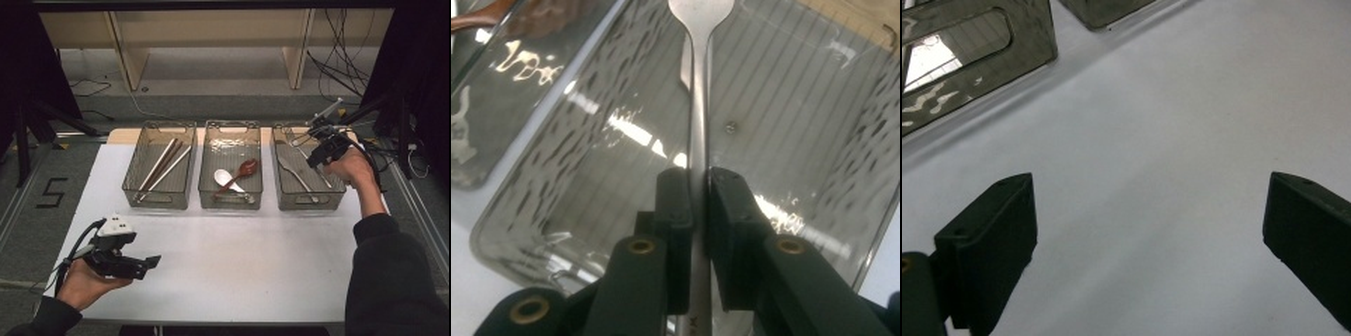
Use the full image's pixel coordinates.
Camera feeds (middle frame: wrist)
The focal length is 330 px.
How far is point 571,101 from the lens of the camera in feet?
0.496

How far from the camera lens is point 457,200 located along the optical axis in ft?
0.679

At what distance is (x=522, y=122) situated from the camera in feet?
0.683

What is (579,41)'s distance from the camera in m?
0.216

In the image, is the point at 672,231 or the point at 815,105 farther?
the point at 815,105

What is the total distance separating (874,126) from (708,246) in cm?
16.0

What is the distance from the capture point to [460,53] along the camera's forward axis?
213 mm

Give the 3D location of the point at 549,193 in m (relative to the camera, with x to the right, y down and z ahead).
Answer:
(-0.072, 0.015, 0.185)

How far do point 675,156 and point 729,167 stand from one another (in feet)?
0.120

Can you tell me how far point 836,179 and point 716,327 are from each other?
12.1 centimetres

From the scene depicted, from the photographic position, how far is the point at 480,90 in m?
0.155

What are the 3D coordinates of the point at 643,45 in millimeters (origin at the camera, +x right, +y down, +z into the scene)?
(-20, -77, 207)

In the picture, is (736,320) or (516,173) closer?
(516,173)

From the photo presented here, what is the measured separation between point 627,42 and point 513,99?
73 millimetres

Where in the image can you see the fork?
(698, 104)

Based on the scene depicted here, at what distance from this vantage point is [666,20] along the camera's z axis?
0.222 metres

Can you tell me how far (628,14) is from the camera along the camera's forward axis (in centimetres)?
15.9

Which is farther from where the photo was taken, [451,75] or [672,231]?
[451,75]
